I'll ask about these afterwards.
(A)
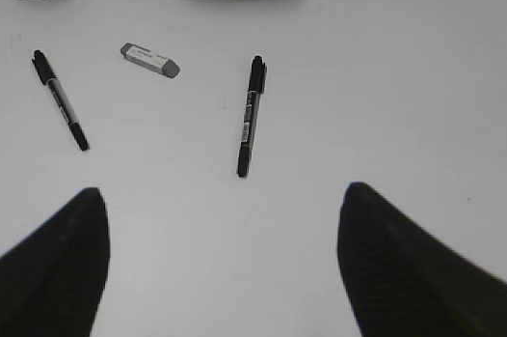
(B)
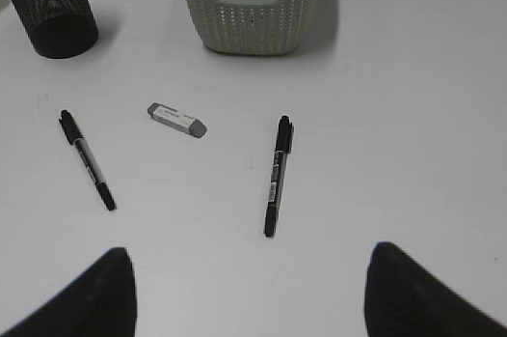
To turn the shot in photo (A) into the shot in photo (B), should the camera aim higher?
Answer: Yes.
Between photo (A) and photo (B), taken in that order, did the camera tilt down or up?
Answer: Up.
